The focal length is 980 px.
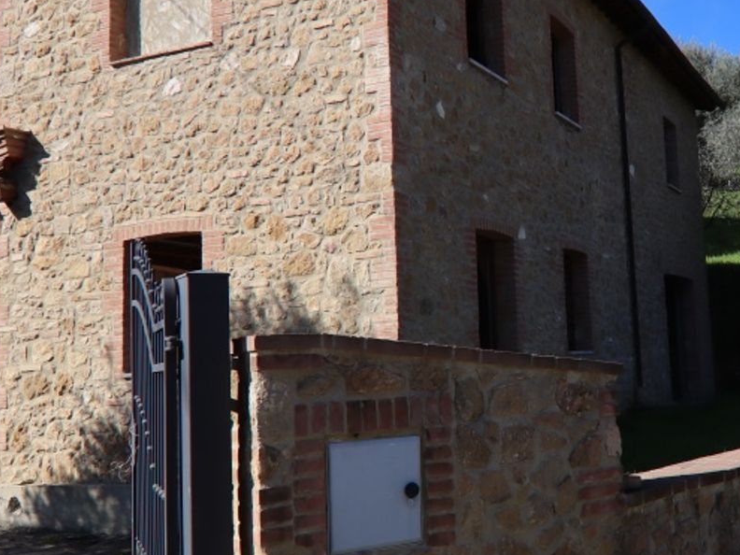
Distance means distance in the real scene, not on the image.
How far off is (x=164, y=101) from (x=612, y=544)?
680cm

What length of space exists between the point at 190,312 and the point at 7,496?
7200mm

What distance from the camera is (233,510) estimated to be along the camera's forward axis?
3.47m

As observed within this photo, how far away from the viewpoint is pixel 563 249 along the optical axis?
1110 cm

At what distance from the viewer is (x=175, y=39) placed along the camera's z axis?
9.96 meters

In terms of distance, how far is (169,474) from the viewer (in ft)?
11.7

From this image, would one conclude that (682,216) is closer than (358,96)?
No

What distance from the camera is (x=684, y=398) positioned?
569 inches

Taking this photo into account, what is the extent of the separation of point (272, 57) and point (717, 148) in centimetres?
1961

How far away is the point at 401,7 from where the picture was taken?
8526mm

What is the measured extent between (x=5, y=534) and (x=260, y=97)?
14.7 ft

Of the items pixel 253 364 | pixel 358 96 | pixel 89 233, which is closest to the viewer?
pixel 253 364

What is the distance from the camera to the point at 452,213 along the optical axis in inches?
353

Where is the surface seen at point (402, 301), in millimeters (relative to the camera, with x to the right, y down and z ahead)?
(282, 191, 8063)

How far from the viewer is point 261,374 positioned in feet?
11.1

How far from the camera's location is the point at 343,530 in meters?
3.52

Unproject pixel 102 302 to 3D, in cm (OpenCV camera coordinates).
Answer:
(-248, 23, 992)

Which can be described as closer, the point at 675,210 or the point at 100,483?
the point at 100,483

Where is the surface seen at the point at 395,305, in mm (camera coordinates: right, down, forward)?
(227, 227, 7994)

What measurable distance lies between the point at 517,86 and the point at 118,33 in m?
4.02

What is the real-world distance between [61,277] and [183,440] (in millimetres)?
7240

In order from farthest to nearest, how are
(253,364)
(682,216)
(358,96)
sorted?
(682,216) → (358,96) → (253,364)

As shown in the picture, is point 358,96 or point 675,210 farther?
point 675,210
